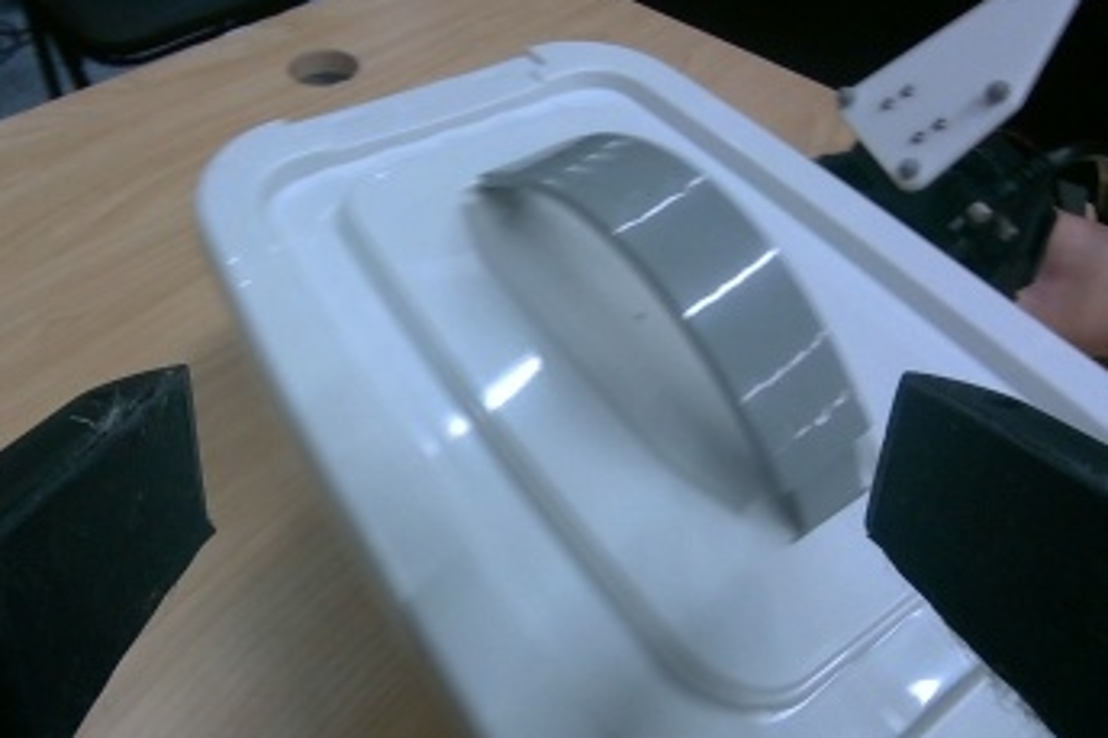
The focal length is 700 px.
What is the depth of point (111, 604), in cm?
7.0
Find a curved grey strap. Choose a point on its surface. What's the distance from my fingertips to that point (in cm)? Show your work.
Where the fingertips would meet: at (530, 417), depth ≈ 11.4 cm
Curved grey strap: at (652, 201), depth ≈ 14.2 cm
Ahead = object depth - fingertip depth = 14.2 - 11.4 = 2.8 cm
Right of the fingertips ≈ 2.7 cm
Down from the fingertips ≈ -4.2 cm
Straight-line distance = √(ahead² + right² + down²) = √(2.8² + 2.7² + (-4.2)²) = 5.7 cm
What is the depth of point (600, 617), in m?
0.130
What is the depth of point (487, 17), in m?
0.542
